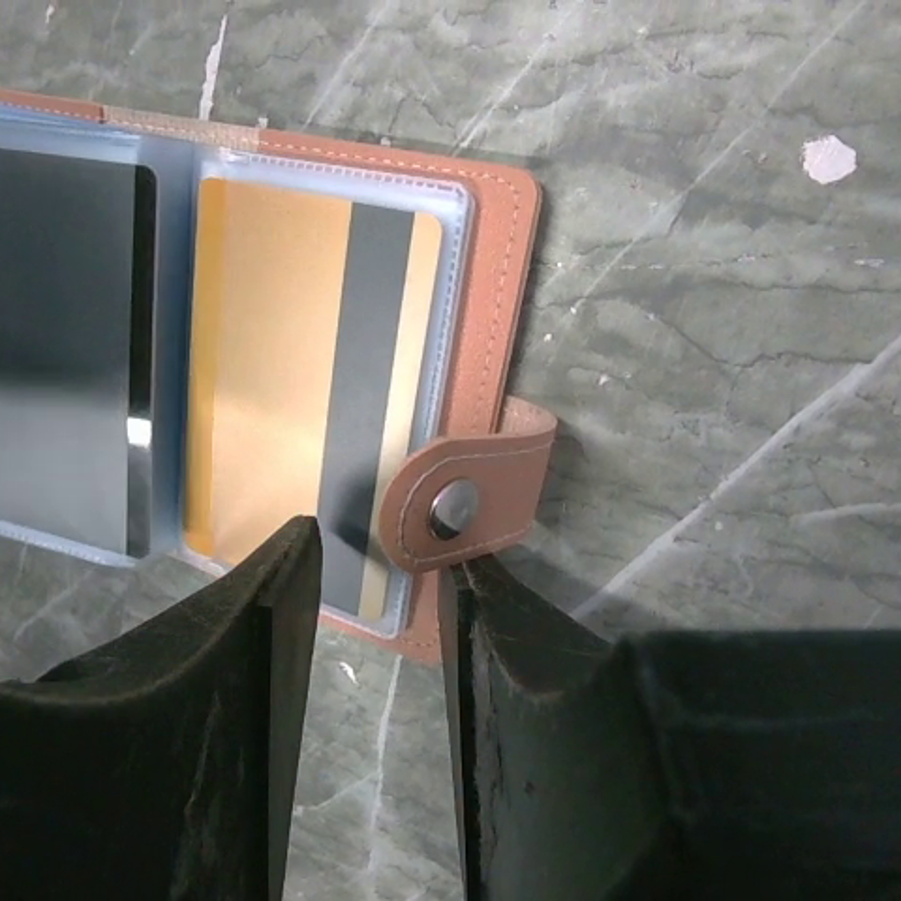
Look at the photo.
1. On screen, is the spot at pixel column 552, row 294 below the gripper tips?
No
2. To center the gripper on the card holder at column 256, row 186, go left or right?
left
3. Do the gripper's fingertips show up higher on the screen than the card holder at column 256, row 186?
No
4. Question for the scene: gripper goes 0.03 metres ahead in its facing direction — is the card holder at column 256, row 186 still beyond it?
Yes
